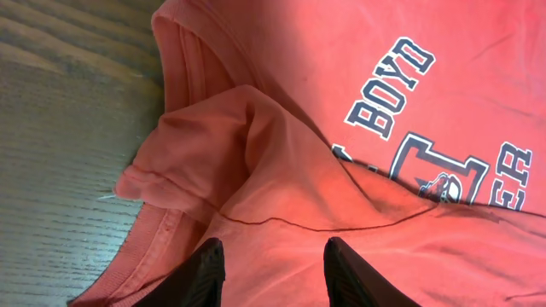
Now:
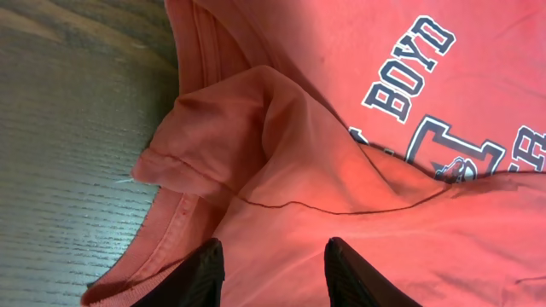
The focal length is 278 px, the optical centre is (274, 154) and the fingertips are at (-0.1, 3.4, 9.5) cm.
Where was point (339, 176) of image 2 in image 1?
[320, 193]
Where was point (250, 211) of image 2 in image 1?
[230, 228]
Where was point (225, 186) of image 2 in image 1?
[207, 202]
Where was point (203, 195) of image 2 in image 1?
[186, 211]
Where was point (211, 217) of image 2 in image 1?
[193, 233]
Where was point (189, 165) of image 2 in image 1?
[172, 182]
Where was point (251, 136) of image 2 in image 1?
[234, 153]
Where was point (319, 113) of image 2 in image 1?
[299, 132]
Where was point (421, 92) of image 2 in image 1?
[404, 110]
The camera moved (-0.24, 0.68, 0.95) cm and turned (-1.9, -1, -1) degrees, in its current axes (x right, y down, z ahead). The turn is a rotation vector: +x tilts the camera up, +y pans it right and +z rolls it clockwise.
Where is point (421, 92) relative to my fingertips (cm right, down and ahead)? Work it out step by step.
In image 1: (404, 110)
Lens distortion: small, but the point shifts too little to triangulate reliably
Depth by eye ≈ 21.9 cm
Right of the camera = (x - centre x) * depth / focal length = (421 - 274) * 21.9 / 278 = 11.6 cm
Down from the camera = (y - centre y) * depth / focal length = (92 - 154) * 21.9 / 278 = -4.9 cm
Offset = (right, down, depth) - fingertips = (11.6, -4.9, 21.9) - (-0.1, 3.4, 9.5) = (11.7, -8.3, 12.4) cm
Between the fingers? no
